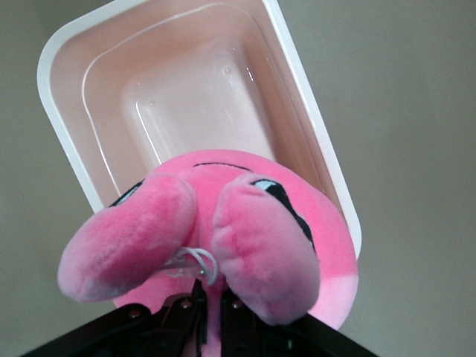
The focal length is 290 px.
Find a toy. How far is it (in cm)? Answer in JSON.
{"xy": [225, 217], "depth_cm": 11.0}
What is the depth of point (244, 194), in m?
0.113
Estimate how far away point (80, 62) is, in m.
0.288
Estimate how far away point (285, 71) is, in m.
0.277
